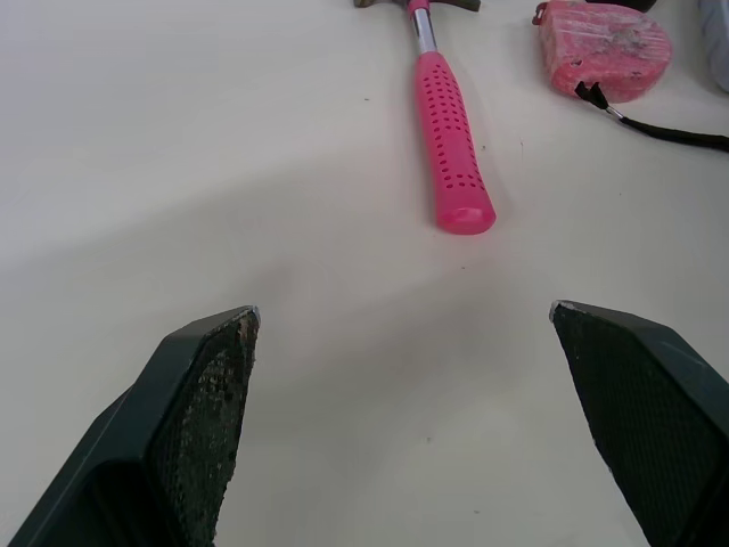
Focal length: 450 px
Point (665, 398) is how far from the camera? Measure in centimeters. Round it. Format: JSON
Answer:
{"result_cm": 7}
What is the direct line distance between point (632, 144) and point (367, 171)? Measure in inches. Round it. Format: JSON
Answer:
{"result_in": 4}
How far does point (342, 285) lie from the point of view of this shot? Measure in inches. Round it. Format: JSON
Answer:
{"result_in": 6}
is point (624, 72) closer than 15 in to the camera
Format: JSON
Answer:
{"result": true}
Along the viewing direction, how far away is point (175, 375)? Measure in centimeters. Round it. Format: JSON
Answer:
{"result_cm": 7}
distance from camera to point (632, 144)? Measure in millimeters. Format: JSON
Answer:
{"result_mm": 187}
